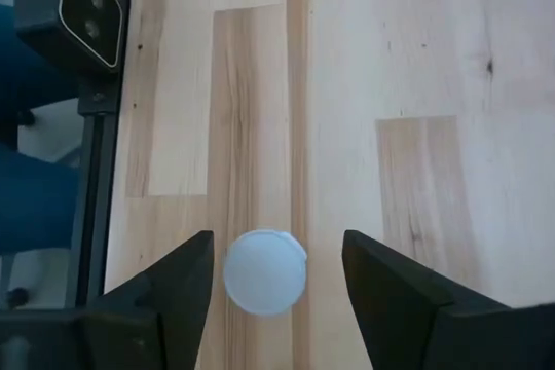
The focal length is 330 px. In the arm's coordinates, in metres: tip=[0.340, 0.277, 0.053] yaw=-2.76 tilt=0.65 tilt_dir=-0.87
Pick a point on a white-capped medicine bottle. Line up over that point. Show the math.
White-capped medicine bottle: pixel (265, 271)
Spot straight below the gripper: (273, 243)
Gap right in the image ≈ -0.001 m
Gap up in the image ≈ -0.009 m
Image right, in the arm's axes = (cos(yaw), sin(yaw)) = (cos(-2.76), sin(-2.76)) = (-0.928, -0.372)
Image up, in the arm's axes = (-sin(yaw), cos(yaw)) = (0.372, -0.928)
Move = gap right * image right + gap up * image up = -0.001 * (-0.928, -0.372) + (-0.009) * (0.372, -0.928) = (-0.002, 0.009) m
Target = tip + move = (0.340, 0.277) + (-0.002, 0.009) = (0.338, 0.286) m
Distance to move = sqrt((-0.002)^2 + 0.009^2) = 0.009 m
Lined up already (within 0.02 m)? 0.009 < 0.02, so yes
